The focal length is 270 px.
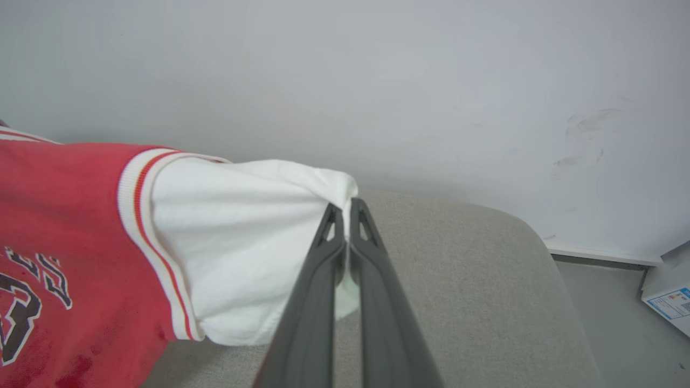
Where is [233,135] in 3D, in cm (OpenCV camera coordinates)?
(-22.4, -11.4, 53.6)

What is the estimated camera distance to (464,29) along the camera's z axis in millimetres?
366

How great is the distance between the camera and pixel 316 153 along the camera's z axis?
1.802 ft

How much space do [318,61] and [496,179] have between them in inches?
17.02

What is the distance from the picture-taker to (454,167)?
21.52 inches

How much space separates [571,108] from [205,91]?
638 mm

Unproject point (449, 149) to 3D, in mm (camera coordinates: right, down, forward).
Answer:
(207, -82, 513)

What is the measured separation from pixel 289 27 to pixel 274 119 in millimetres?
166

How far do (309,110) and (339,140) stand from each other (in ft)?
0.269

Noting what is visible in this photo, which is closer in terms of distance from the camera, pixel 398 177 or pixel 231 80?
pixel 231 80

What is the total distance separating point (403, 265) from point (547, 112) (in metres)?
0.367

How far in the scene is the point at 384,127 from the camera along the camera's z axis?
492mm

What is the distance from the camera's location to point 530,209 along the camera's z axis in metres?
0.615

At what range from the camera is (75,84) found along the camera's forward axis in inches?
19.06

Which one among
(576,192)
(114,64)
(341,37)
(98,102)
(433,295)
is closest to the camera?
(433,295)

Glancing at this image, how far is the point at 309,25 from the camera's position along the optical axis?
1.246 feet

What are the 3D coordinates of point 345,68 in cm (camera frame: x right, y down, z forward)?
(0.4, -19.6, 42.0)

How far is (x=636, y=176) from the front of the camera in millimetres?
516

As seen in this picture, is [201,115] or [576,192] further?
[576,192]

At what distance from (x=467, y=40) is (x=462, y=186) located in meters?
0.304

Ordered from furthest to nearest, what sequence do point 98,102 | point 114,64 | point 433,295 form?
point 98,102
point 114,64
point 433,295

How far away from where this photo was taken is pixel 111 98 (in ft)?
1.636

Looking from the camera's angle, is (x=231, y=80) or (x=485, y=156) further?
(x=485, y=156)
